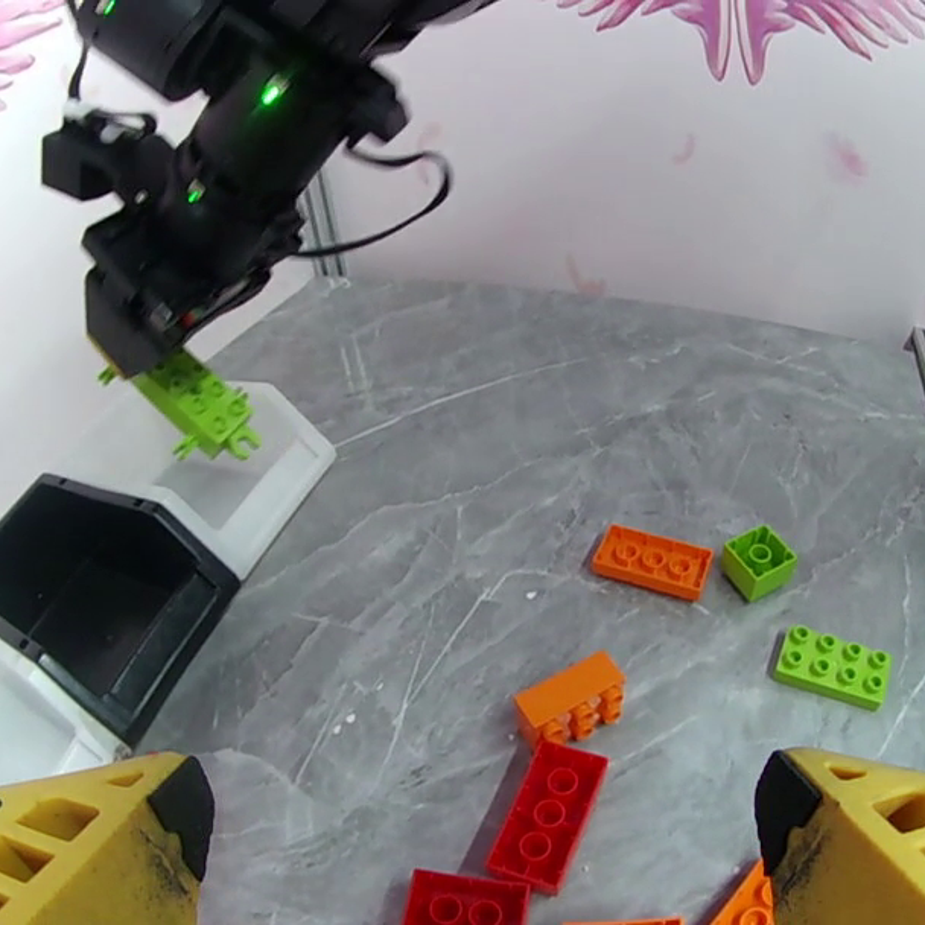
Work out how far the orange lego at [633, 557] is from the camera's viewpoint.
Answer: 35.7 cm
Compute the real length of the orange lego at [633, 557].
Answer: 6.4 cm
For this image, determine the depth of the orange brick at [743, 901].
Answer: 20.1 cm
Estimate depth: the red lego at [533, 852].
Answer: 22.6 cm
